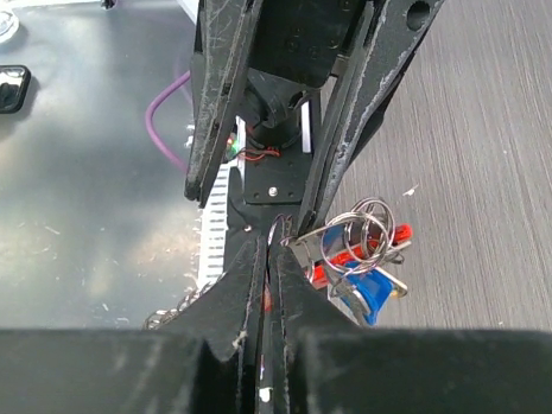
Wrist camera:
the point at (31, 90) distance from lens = 25.2 inches
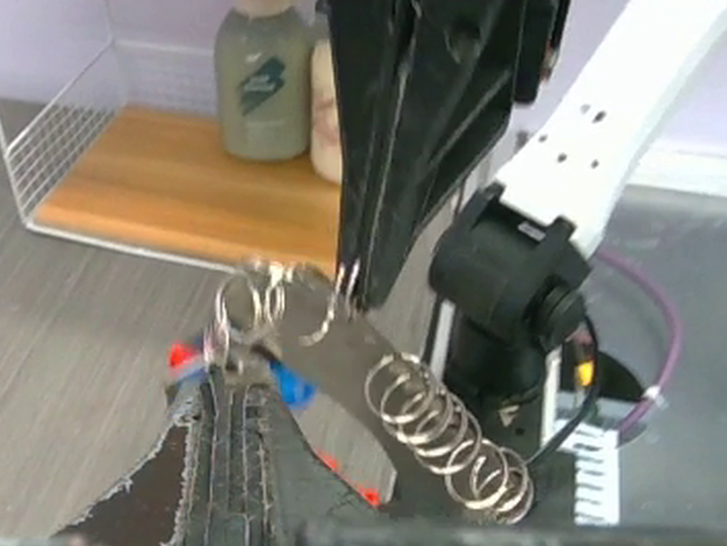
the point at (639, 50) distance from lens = 18.2 inches
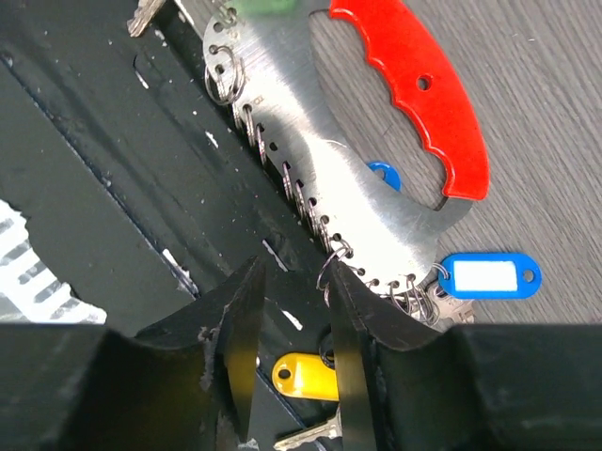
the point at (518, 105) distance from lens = 6.7 inches
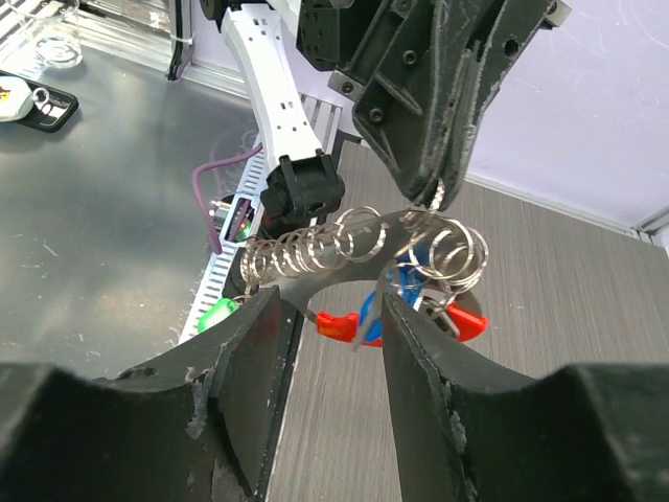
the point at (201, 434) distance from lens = 2.5 inches
